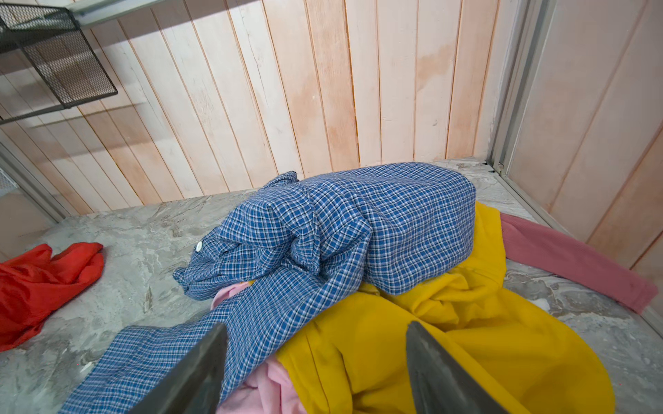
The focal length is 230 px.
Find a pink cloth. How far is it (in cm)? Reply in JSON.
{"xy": [537, 246], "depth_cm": 27.8}
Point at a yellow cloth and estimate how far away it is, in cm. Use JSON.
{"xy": [519, 351], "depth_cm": 18.8}
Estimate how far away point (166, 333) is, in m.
0.291
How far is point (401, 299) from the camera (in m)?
0.196
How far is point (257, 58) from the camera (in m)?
0.448
